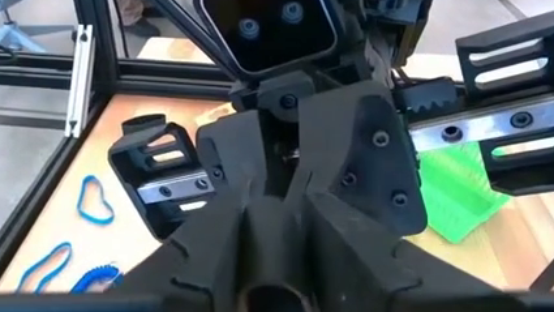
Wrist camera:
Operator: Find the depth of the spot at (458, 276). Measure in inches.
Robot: 2.6 in
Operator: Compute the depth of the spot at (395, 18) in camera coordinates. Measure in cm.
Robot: 22.5 cm
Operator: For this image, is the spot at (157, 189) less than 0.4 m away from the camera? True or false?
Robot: true
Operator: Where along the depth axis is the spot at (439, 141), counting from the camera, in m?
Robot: 0.156 m
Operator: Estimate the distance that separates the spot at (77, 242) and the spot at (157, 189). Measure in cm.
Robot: 27.1 cm
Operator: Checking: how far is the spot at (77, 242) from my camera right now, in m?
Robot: 0.412 m
